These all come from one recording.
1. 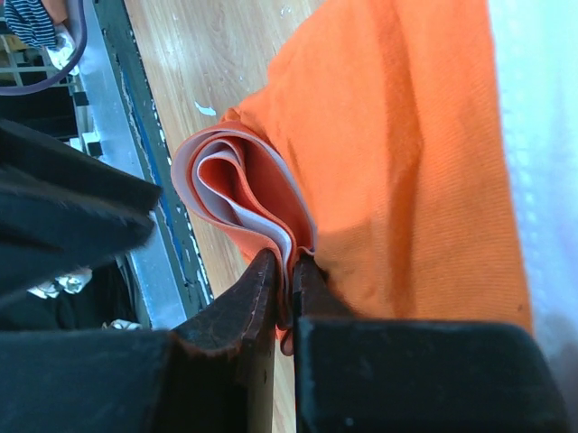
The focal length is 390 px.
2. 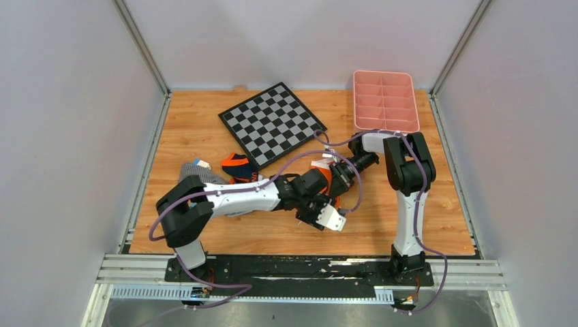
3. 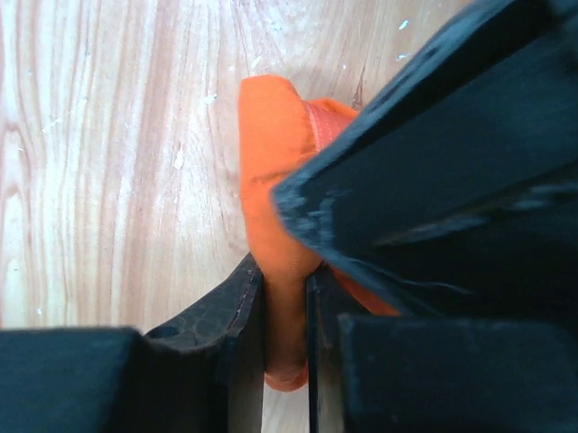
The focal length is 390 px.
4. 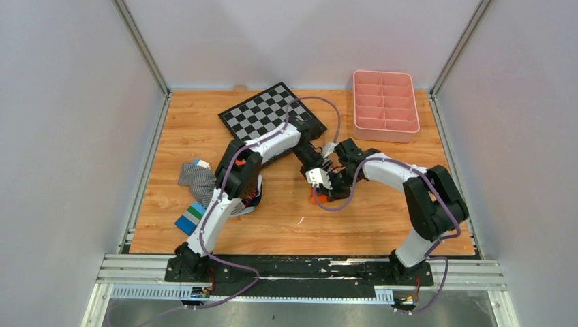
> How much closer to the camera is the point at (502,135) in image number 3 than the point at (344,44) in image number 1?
44 mm
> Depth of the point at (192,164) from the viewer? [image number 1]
151 mm
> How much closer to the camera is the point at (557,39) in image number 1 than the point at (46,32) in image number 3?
87 mm
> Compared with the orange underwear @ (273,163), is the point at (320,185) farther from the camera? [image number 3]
No
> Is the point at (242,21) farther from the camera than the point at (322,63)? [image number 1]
Yes
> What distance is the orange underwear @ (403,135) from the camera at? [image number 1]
87 mm
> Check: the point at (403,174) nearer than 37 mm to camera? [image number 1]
No
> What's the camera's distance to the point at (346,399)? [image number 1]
30 mm
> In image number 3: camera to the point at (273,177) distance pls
103 mm
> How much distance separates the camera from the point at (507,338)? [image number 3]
33 mm
